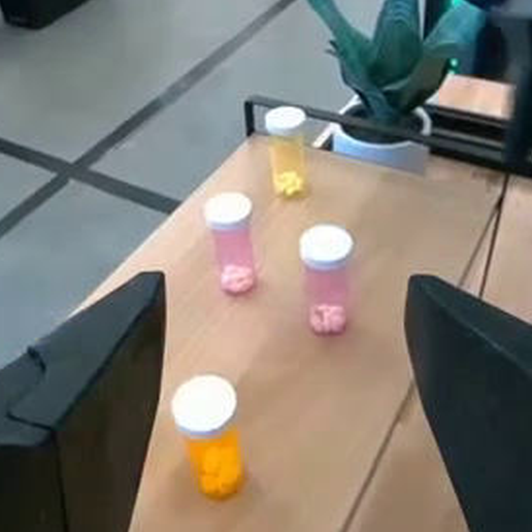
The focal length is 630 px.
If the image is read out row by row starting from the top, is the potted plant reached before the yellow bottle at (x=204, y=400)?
Yes
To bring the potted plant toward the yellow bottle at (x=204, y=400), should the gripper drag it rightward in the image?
No
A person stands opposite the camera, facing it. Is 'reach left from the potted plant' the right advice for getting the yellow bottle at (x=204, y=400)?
No
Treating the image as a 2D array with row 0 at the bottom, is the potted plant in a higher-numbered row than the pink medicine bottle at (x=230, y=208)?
Yes
